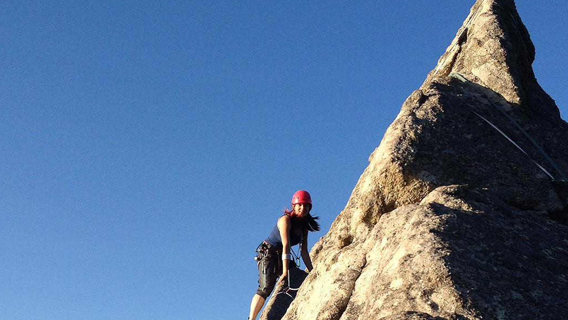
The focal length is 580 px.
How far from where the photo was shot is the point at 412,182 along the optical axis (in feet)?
27.5

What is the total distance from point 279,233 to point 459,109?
3951mm

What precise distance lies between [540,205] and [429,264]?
312 centimetres

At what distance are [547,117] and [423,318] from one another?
6.56 m

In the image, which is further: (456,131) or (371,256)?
(456,131)

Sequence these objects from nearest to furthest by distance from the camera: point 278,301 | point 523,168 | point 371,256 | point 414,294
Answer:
point 414,294 < point 371,256 < point 523,168 < point 278,301

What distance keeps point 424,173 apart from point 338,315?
2.53m

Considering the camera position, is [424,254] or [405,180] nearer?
[424,254]

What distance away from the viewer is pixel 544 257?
6.88 meters

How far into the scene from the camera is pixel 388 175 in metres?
8.40

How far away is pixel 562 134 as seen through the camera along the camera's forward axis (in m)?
10.3

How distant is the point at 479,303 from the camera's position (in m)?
5.76

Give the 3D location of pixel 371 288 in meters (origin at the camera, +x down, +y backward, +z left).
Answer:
(1.48, -6.76, -1.00)

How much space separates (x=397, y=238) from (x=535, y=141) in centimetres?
395

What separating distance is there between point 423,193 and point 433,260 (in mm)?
2321

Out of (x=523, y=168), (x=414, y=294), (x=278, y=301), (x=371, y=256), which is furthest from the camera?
(x=278, y=301)

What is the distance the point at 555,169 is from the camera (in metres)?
9.01

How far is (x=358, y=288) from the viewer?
7.12 metres

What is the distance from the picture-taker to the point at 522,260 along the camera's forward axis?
6.63 m

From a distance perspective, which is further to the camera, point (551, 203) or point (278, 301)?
point (278, 301)

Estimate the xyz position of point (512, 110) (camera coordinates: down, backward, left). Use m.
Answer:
(-0.84, -10.15, -3.93)

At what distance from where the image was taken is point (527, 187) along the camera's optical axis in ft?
28.1

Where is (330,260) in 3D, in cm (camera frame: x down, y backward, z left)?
(147, -855, -68)
